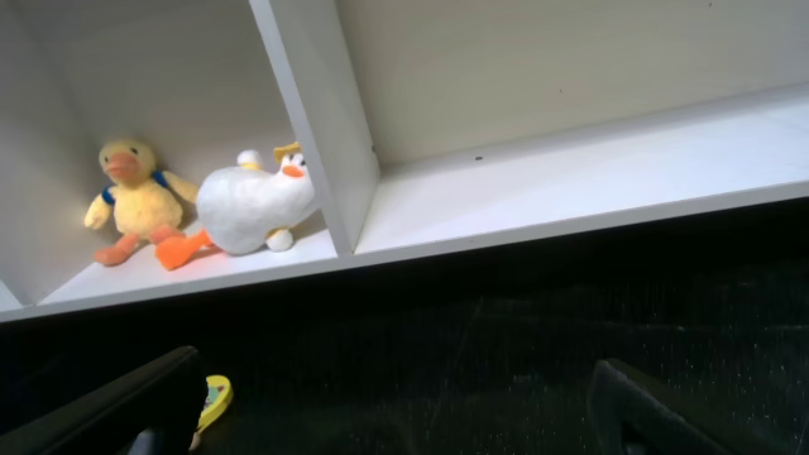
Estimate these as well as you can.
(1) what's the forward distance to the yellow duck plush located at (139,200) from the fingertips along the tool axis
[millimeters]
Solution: About 316 mm along the axis.
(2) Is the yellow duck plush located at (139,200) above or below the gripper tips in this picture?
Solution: The yellow duck plush located at (139,200) appears above the gripper tips in the picture.
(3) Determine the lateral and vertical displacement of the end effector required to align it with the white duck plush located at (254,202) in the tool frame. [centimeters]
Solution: The gripper should go 12.6 cm to the left and 6.7 cm down.
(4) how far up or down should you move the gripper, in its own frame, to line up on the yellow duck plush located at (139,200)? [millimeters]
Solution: Move the gripper 102 mm down.
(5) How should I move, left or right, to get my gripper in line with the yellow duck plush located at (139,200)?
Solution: Going by the photo, left.
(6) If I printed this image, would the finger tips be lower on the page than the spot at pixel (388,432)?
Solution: No.
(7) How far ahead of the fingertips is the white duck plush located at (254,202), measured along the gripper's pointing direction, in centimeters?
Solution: Around 23.5 cm to go.
